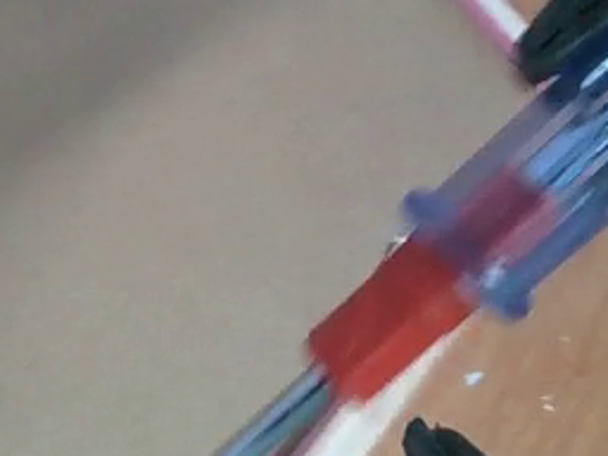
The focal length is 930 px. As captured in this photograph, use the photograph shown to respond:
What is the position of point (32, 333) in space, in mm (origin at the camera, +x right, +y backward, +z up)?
(-72, -243, -28)

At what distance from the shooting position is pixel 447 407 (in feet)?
1.04

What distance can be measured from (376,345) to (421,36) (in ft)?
0.88

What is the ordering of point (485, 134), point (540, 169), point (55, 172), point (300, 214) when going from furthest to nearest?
point (485, 134) → point (300, 214) → point (55, 172) → point (540, 169)

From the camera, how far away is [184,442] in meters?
0.26

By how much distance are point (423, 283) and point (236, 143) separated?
0.18 metres

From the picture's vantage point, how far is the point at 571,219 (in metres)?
0.14

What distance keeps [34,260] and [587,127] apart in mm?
166

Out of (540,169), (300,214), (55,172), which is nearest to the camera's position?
(540,169)

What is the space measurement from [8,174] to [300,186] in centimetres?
10.2

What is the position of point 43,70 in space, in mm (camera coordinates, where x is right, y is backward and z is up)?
(-80, -277, 49)

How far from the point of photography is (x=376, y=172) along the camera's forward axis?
341mm

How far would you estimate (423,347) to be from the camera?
0.451ft

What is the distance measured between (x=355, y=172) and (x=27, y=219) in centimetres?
12.6

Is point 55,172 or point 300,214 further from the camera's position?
point 300,214

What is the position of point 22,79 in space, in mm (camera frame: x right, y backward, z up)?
(-85, -271, 45)

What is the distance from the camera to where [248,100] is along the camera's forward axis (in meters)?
0.32

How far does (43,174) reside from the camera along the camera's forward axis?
263mm

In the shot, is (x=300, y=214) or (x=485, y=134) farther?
(x=485, y=134)

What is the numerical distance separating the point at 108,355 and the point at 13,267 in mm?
35

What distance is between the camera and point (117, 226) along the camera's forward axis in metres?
0.27

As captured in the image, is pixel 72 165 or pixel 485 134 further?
pixel 485 134

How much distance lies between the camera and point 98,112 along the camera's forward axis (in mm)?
282
